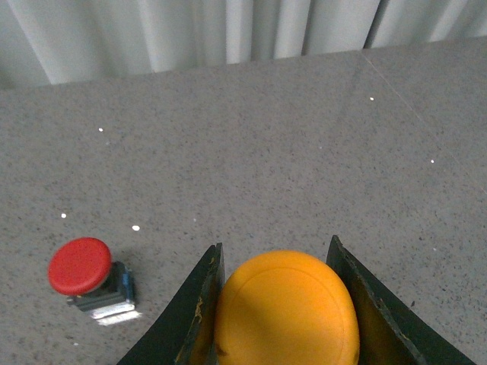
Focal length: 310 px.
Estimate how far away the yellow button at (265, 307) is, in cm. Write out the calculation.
Real size ≈ 3.4 cm
Endpoints: (217, 307), (353, 307)
Size in the image = 353 - 217 = 136 px
Depth = focal length * real size / size in the image = 310 * 3.4 / 136 = 7.8 cm
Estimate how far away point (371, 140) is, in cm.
37.3
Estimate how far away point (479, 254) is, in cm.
28.3
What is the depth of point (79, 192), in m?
0.306
